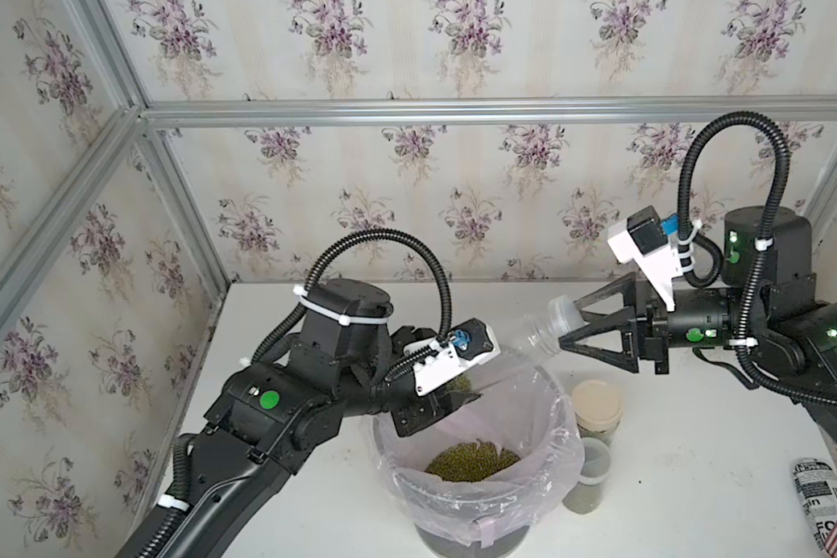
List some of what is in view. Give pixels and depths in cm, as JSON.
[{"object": "mesh bin with plastic bag", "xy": [474, 480], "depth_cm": 66.1}, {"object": "mung beans in bin", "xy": [468, 462], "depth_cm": 93.3}, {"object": "jar with beige lid", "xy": [598, 413], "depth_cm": 85.6}, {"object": "open clear jar", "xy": [584, 498], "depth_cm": 90.3}]
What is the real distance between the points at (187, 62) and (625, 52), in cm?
68.9
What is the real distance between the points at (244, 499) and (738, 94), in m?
0.96
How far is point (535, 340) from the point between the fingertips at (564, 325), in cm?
3.8
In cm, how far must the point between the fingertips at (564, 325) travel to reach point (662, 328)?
11.1
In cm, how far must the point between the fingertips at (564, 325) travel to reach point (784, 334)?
20.7
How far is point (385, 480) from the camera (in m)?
0.67
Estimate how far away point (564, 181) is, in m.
1.11
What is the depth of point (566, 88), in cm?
97.2
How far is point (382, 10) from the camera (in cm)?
87.9
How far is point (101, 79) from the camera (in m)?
0.88
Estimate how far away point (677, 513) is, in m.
0.92
